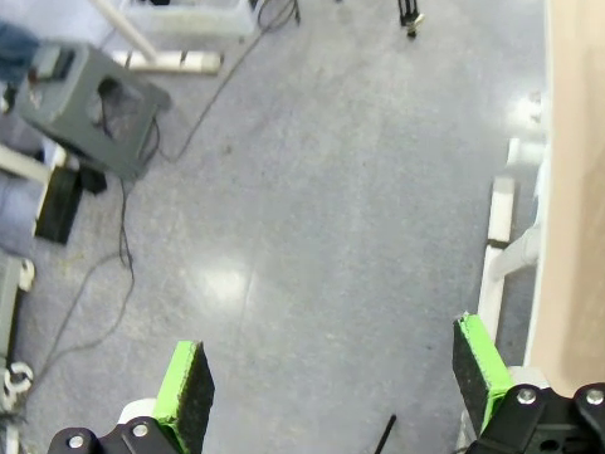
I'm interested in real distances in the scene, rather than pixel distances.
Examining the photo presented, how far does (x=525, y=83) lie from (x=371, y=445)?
115.2 centimetres

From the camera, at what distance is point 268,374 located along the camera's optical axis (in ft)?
4.119

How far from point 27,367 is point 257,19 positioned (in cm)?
152.9

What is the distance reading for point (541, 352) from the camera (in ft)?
1.066

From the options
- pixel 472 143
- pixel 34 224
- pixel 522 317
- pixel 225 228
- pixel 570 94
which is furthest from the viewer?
pixel 34 224

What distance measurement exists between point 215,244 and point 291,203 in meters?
0.264

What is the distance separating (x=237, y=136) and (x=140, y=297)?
60.4cm

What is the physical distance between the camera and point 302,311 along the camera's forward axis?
1.263 meters

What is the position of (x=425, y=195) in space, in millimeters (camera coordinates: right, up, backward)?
(343, 86, -1236)

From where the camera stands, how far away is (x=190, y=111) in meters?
1.480

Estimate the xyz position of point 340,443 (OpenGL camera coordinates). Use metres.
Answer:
(0.095, -0.604, -1.170)

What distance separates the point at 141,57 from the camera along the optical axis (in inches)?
60.55

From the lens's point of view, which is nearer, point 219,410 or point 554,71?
point 554,71

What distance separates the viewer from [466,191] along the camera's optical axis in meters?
1.209

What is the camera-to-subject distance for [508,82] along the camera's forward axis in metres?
1.231

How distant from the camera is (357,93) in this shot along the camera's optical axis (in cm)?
134.2

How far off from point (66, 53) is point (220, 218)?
688mm

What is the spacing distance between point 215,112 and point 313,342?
794 millimetres

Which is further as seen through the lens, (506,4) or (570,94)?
(506,4)

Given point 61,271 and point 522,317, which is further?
point 61,271

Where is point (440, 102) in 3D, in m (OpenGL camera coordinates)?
(0.409, 0.369, -1.273)

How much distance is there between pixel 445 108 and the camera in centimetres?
126.6

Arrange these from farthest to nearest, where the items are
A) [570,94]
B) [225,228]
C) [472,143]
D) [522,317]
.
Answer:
[225,228] → [472,143] → [522,317] → [570,94]
